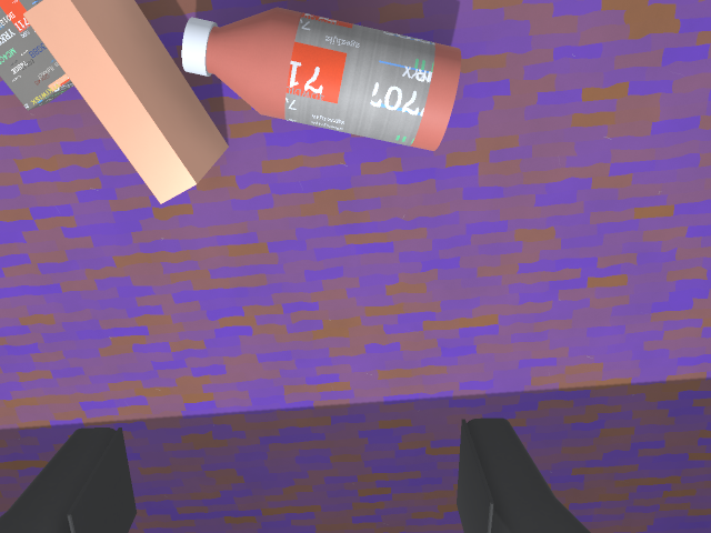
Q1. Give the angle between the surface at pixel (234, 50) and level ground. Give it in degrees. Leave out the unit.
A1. 33

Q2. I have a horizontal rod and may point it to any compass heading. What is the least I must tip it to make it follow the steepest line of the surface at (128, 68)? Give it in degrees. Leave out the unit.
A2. 90

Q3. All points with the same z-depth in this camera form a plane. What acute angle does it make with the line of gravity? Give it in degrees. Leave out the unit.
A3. 64

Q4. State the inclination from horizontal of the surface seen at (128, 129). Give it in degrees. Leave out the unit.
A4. 0

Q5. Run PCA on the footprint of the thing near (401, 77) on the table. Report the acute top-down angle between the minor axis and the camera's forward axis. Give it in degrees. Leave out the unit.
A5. 12

